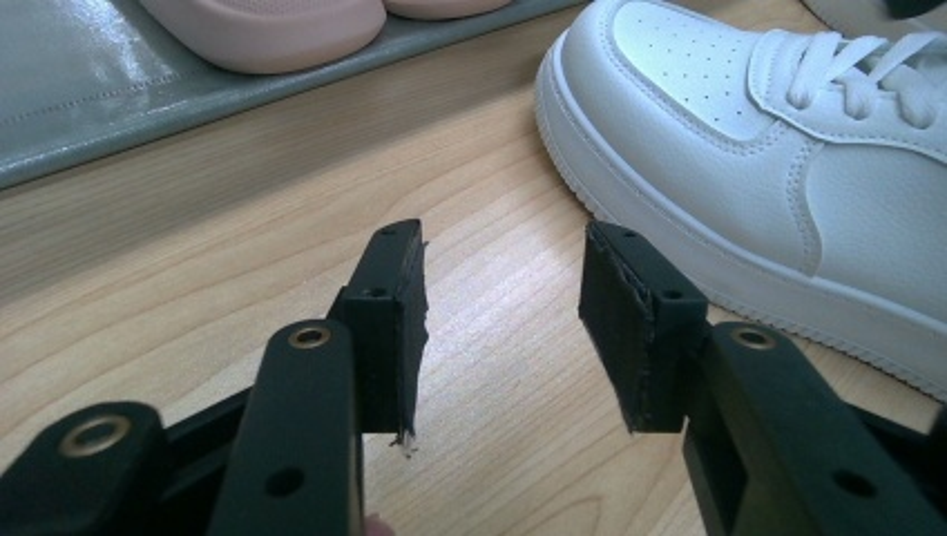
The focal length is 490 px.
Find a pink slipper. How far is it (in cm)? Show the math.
Position in the image: (255, 36)
Opposite edges: (177, 36), (374, 36)
Size in pixels = 374 - 177 = 197 px
Physical size ≈ 7.9 cm
Depth = focal length × physical size / size in pixels = 490 × 7.9 / 197 = 19.6 cm
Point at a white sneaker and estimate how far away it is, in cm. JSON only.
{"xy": [753, 150], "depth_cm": 16.5}
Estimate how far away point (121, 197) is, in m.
0.17
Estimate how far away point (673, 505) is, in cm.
15.1
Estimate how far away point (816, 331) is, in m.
0.19
